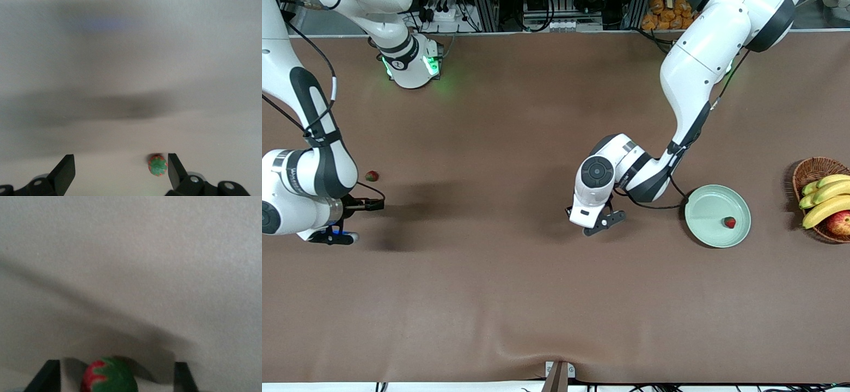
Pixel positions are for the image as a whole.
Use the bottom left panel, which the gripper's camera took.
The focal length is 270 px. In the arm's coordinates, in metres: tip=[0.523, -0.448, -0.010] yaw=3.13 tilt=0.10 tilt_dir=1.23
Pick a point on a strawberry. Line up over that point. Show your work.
Strawberry: at (109, 388)
Where the gripper would land: (117, 382)
Gap right in the picture ~ -0.001 m
Gap up in the picture ~ 0.012 m, after correcting for the viewing angle (in raw pixels, the point is below the landing spot)
Picture right, in the arm's axes = (cos(yaw), sin(yaw)) = (cos(3.13), sin(3.13)) = (-1.000, 0.012)
Picture up, in the arm's axes = (-sin(yaw), cos(yaw)) = (-0.012, -1.000)
Move = gap right * picture right + gap up * picture up = -0.001 * (-1.000, 0.012) + 0.012 * (-0.012, -1.000) = (0.001, -0.012) m
Goal = tip + move = (0.523, -0.448) + (0.001, -0.012) = (0.524, -0.460) m
Distance to move = sqrt(0.001**2 + (-0.012)**2) = 0.012 m
Lined up before the move (within 0.02 m)? 0.012 < 0.02, so yes
